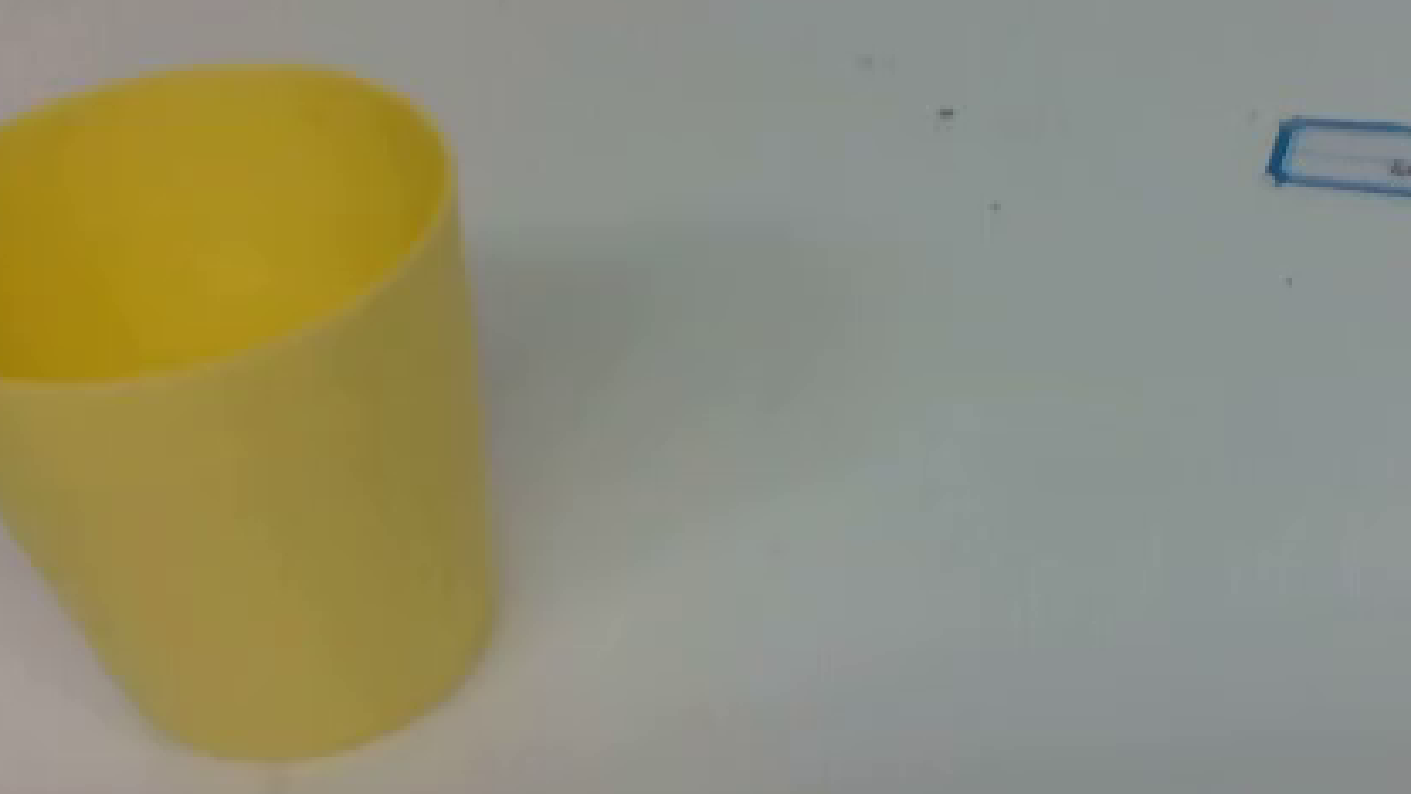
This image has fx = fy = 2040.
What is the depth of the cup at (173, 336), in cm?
31.7
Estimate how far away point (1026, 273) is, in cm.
40.7
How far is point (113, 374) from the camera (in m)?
0.328
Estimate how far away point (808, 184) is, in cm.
43.3
